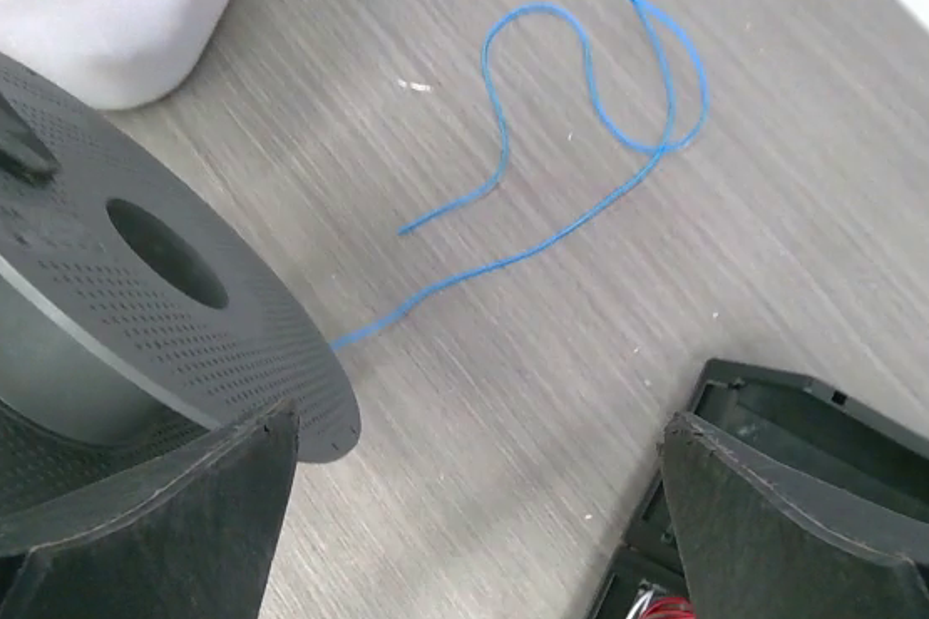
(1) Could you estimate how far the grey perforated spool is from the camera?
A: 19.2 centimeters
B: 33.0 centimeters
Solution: A
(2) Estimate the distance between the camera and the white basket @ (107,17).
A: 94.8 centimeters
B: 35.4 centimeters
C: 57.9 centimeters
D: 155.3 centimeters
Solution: B
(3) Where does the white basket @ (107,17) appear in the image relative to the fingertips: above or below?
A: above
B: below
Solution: A
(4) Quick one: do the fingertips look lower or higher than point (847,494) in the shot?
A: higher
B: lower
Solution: A
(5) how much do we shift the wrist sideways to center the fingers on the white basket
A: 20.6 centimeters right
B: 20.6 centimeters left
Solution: B
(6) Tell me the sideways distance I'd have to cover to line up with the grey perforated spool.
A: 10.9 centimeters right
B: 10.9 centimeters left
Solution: B
